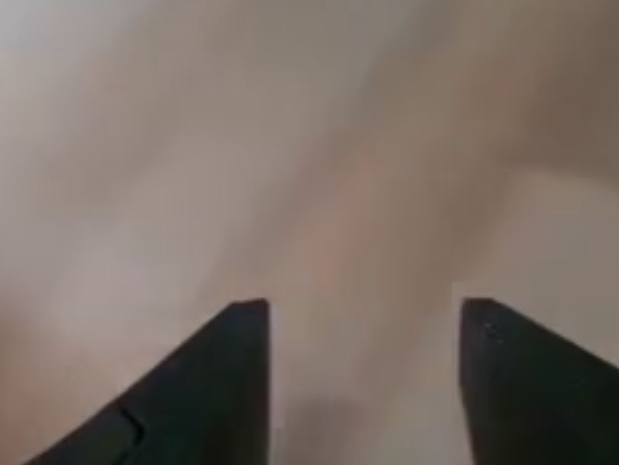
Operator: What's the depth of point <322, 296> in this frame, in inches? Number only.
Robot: 5.8
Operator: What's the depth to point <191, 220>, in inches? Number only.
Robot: 6.5
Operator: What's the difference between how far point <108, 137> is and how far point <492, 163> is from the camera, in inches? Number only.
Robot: 1.3
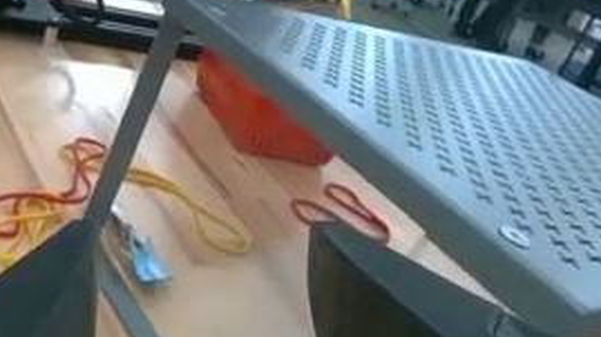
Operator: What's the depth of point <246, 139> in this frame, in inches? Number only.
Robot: 23.8
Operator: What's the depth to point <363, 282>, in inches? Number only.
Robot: 3.6
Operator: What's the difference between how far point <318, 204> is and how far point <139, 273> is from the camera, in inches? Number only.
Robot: 7.8
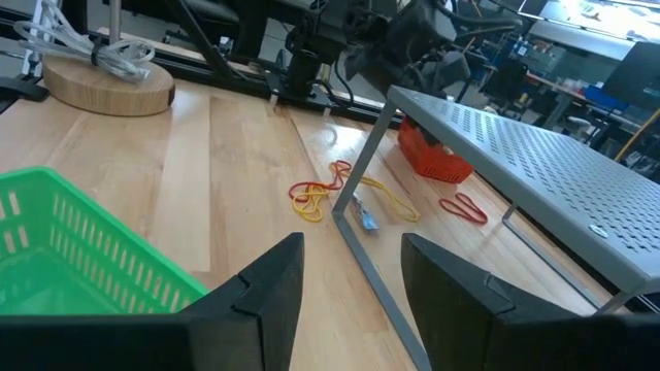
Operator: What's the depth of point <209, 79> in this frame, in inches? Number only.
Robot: 22.3
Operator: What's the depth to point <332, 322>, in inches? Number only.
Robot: 10.2
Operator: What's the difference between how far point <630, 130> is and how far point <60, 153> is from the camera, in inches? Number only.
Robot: 89.9
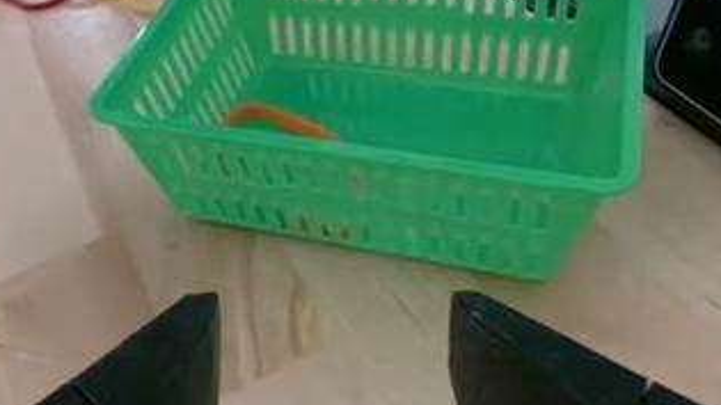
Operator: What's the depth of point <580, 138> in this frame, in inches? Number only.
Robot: 9.8
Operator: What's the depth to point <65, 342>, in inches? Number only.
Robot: 9.0
